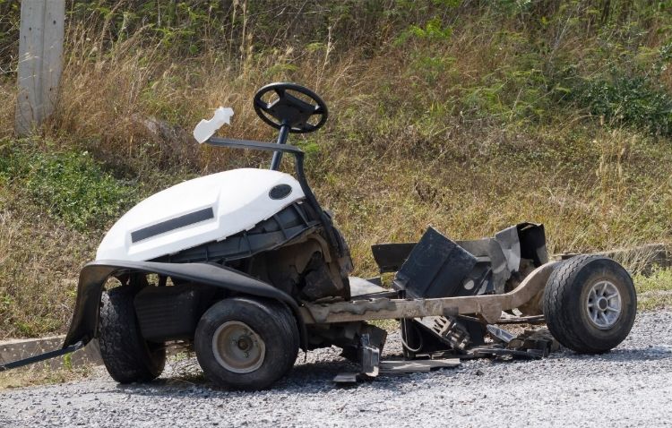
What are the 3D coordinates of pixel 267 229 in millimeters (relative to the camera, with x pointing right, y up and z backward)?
(-373, -85, -12228)

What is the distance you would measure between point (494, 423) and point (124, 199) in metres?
10.8

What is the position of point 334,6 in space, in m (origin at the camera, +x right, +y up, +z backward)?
(-0.02, 2.70, -29.24)

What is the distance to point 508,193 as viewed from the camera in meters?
22.9

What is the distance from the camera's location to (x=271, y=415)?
10.5m

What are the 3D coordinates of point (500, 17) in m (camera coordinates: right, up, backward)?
(2.23, 2.66, -30.42)

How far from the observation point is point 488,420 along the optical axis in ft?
32.5

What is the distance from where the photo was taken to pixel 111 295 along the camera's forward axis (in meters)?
12.6

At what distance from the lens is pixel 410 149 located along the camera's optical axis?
24.3 metres

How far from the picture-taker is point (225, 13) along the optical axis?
2885 cm

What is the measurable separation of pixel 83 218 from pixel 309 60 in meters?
7.74

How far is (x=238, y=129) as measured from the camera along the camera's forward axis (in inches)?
902

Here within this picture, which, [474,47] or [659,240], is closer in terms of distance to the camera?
[659,240]

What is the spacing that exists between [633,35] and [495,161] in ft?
25.6

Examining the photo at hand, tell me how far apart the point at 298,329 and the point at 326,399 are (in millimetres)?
1062

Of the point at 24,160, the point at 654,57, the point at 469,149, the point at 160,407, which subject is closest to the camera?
the point at 160,407

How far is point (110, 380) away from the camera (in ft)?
43.6

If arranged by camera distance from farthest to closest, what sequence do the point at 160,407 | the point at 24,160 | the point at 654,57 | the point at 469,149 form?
1. the point at 654,57
2. the point at 469,149
3. the point at 24,160
4. the point at 160,407

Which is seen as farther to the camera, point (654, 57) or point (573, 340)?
point (654, 57)

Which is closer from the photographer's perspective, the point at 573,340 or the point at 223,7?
the point at 573,340

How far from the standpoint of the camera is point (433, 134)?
978 inches

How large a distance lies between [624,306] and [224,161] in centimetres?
966

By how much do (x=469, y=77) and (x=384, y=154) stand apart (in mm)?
4050
